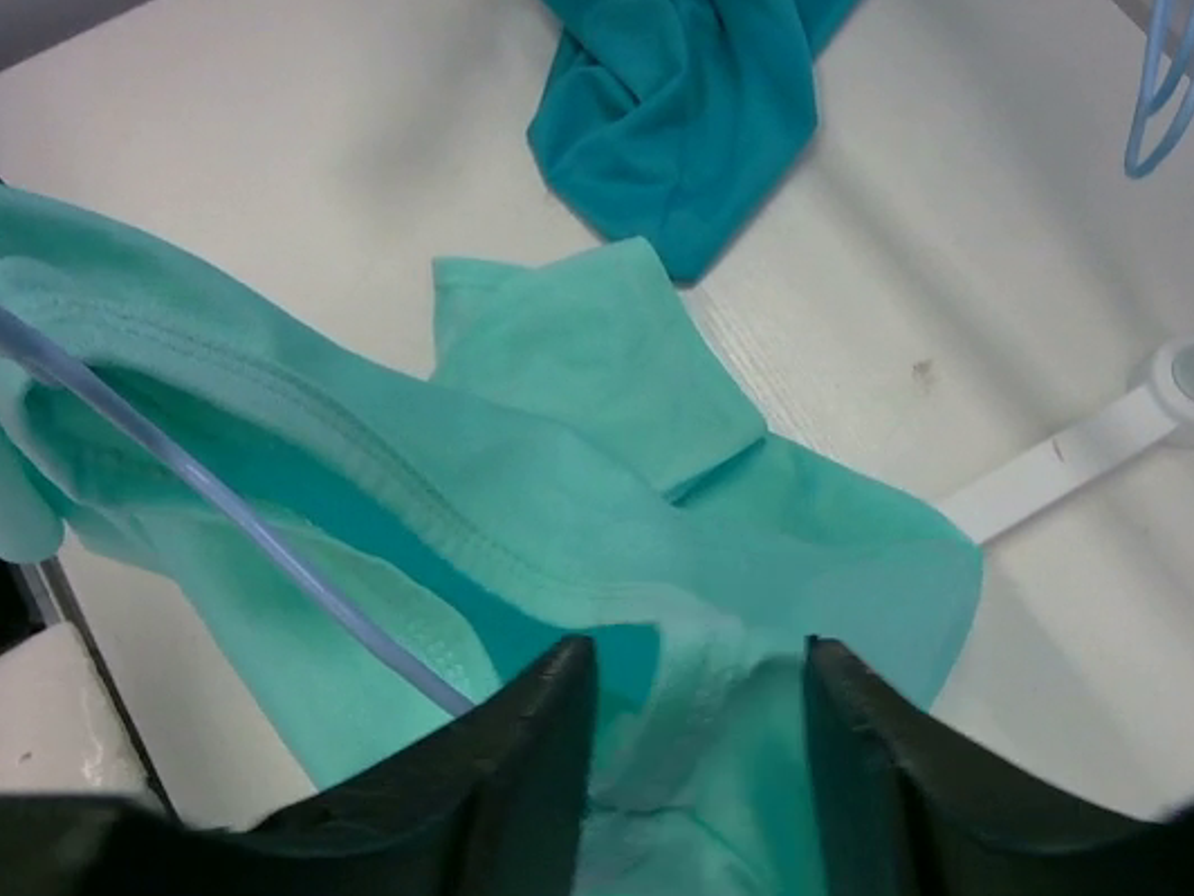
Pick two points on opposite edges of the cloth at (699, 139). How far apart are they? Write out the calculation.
Real span: about 16.1 cm
Edge pixels: (530, 139), (806, 139)
Span in pixels = 806 - 530 = 276 px
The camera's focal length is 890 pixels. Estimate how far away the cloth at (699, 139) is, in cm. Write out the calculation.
Depth = focal length * real span / span in pixels = 890 * 16.1 / 276 = 51.9 cm
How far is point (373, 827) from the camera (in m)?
0.072
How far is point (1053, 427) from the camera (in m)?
0.477
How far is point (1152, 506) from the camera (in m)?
0.464
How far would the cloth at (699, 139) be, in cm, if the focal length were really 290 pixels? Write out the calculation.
Depth = focal length * real span / span in pixels = 290 * 16.1 / 276 = 16.9 cm
